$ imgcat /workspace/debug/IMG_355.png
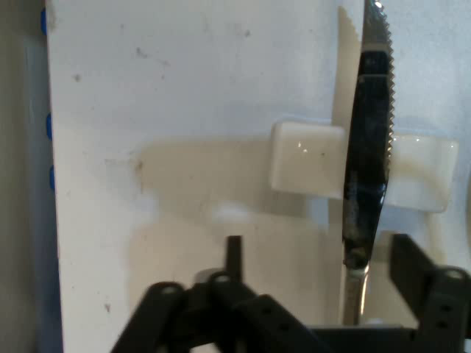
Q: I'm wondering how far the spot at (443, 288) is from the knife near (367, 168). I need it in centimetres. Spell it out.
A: seven centimetres
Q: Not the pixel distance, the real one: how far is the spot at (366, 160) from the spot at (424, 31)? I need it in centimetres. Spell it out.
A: six centimetres
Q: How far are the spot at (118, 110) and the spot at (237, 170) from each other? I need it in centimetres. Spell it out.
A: seven centimetres
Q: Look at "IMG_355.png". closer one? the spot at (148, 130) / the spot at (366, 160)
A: the spot at (366, 160)
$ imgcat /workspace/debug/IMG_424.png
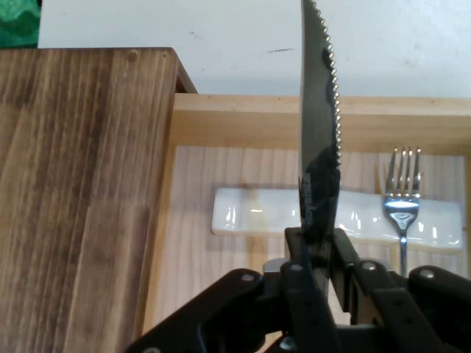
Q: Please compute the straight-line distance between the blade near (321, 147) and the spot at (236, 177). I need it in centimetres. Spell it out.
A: twenty-nine centimetres
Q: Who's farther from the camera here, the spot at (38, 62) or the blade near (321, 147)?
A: the spot at (38, 62)
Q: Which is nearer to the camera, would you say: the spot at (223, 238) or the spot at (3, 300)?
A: the spot at (3, 300)
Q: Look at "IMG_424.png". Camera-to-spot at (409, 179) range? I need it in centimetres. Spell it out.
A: thirty-nine centimetres
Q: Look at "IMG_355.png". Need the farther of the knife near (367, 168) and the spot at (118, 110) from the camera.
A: the spot at (118, 110)
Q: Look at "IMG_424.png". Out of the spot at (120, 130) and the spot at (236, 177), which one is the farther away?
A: the spot at (236, 177)
